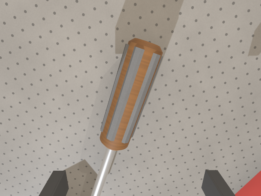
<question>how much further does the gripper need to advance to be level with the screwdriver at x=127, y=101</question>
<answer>~19mm.</answer>
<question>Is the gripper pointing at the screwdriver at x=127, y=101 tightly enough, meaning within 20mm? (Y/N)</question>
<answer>N.</answer>
